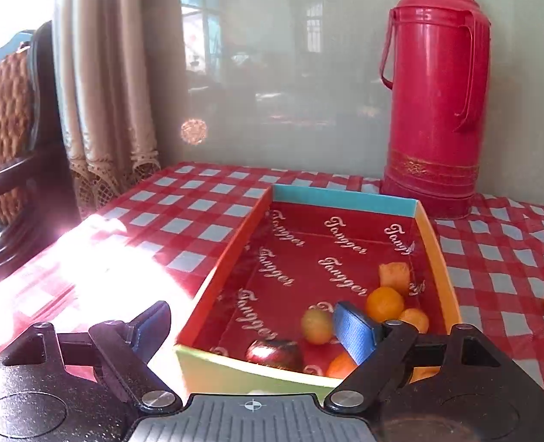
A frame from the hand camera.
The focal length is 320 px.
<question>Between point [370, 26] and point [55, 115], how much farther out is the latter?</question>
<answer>The depth of point [55, 115] exceeds that of point [370, 26] by 5 inches.</answer>
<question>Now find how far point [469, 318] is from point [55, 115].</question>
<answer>Between point [55, 115] and point [469, 318], the distance is 32 inches.</answer>
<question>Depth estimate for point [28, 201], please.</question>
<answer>The z-distance from the camera to point [28, 201] is 23 inches.</answer>
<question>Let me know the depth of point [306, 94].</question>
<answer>From the viewpoint of this photo, point [306, 94] is 21 inches away.</answer>
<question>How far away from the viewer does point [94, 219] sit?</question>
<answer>The distance from the camera to point [94, 219] is 16 inches.</answer>
